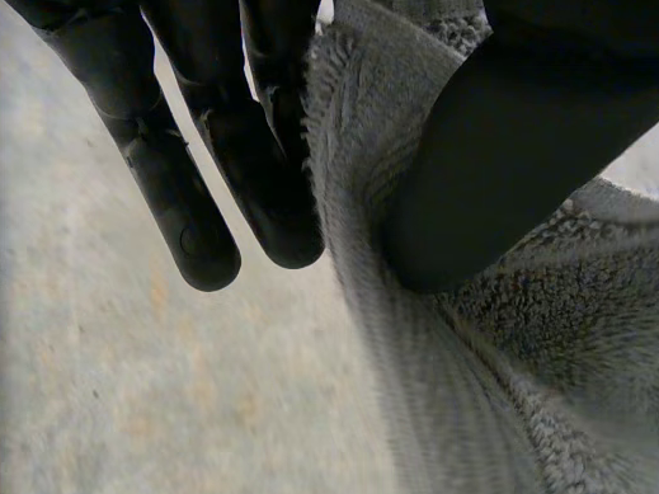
<question>Find the real distance, not the image one, between the spot at <15, 394> and the grey concrete wall seen at <136, 408>.
[A] 0.16 meters
[B] 0.08 meters</question>
<answer>[A]</answer>
<question>depth of the grey concrete wall seen at <136, 408>
[A] 1.34 meters
[B] 0.34 meters
[C] 2.68 meters
[D] 0.67 meters</question>
<answer>[D]</answer>
<question>Depth reading at the spot at <199, 460>?
[A] 1.32 meters
[B] 2.66 meters
[C] 5.39 meters
[D] 0.65 meters</question>
<answer>[D]</answer>
<question>How far from the camera would you say the spot at <245, 271> is?
[A] 0.74 meters
[B] 1.29 meters</question>
<answer>[A]</answer>
<question>Depth to the spot at <238, 319>, please.
[A] 0.71 meters
[B] 0.33 meters</question>
<answer>[A]</answer>
<question>Estimate depth: the spot at <52, 385>.
[A] 0.20 meters
[B] 0.37 meters
[C] 0.68 meters
[D] 0.11 meters</question>
<answer>[C]</answer>
